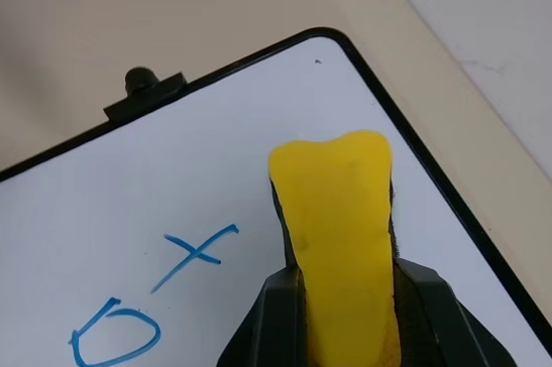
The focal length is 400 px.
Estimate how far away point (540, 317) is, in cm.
11.8
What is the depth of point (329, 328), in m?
0.091
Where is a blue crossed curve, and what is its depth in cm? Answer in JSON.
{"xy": [194, 252], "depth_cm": 13.8}
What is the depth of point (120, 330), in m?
0.134
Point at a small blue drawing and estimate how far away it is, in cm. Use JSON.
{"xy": [113, 301], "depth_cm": 13.7}
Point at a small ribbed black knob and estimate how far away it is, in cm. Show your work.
Position in the image: (139, 78)
Edges: (125, 84), (154, 73)
Apparent size = sqrt((154 - 125)**2 + (84 - 73)**2) = 31 px
Physical size ~ 1.3 cm
Depth = focal length * physical size / apparent size = 400 * 1.3 / 31 = 16.8 cm
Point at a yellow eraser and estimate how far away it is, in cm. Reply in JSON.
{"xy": [330, 184], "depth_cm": 10.1}
